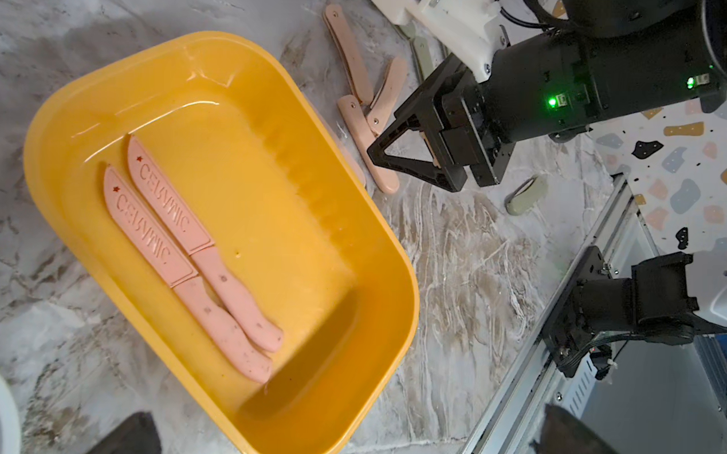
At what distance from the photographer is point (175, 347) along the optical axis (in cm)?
24.7

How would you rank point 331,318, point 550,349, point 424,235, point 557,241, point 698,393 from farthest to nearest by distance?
point 698,393, point 557,241, point 550,349, point 424,235, point 331,318

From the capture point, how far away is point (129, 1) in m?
0.267

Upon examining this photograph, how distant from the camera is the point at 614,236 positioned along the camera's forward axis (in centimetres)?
66.1

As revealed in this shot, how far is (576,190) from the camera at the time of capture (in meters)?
0.613

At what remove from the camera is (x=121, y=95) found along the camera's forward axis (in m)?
0.218

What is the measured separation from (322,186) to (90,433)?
20.4 cm

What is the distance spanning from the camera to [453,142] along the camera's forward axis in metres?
0.245

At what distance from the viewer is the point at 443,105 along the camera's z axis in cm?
23.6

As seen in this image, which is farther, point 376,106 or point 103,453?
point 376,106

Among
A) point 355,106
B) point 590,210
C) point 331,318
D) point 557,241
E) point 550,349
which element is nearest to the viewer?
point 331,318

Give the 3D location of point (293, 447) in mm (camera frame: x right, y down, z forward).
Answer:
(-43, 124, 236)

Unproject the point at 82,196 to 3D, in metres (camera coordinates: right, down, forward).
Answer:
(-0.174, -0.018, 0.231)

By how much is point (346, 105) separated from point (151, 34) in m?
0.165

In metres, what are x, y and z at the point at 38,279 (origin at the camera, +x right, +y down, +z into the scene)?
(-0.189, 0.028, 0.217)

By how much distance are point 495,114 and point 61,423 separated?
307mm

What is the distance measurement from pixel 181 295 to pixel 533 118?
0.244 meters

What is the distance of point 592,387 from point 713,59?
18.98 inches

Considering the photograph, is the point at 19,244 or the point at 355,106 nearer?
the point at 19,244

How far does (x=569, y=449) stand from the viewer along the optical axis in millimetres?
84

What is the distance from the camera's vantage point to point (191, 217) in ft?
0.854

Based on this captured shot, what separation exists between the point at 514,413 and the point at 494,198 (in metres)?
0.228

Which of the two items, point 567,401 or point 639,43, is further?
point 567,401
